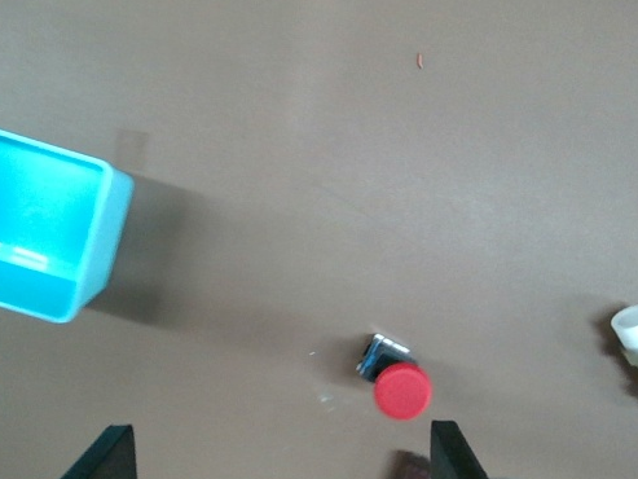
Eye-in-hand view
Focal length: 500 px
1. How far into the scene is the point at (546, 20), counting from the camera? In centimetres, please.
about 38.6 cm
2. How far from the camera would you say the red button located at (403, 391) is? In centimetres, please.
about 33.8 cm
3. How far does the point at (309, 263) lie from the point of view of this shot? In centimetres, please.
about 39.7 cm
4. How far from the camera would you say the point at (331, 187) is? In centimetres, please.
about 39.1 cm
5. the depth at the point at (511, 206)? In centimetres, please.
about 39.9 cm
